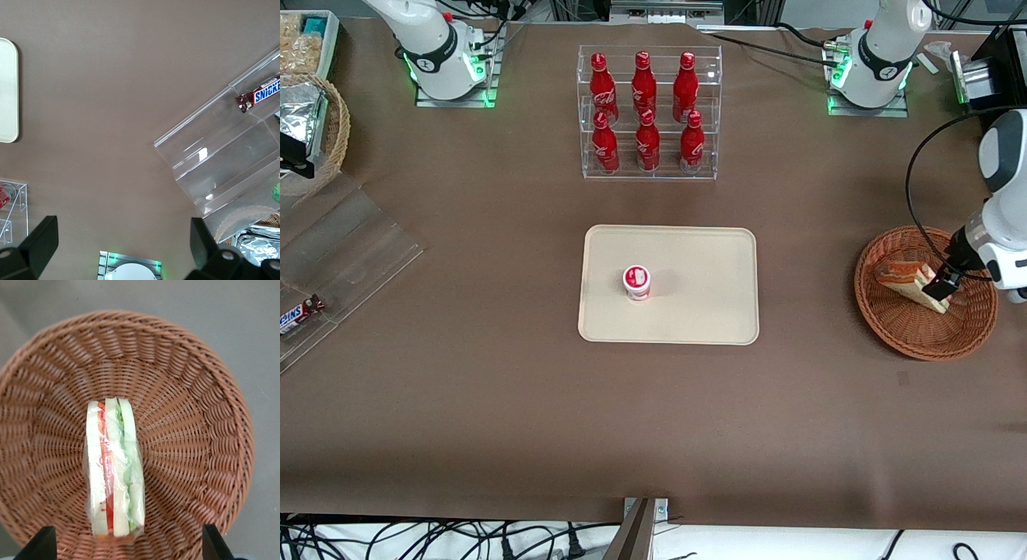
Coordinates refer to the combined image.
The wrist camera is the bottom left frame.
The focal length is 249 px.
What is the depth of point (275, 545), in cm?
32.1
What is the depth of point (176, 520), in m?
0.296
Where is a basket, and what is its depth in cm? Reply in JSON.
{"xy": [195, 401], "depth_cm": 28.6}
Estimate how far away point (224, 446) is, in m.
0.272
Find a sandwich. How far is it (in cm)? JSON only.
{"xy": [114, 471], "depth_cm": 20.8}
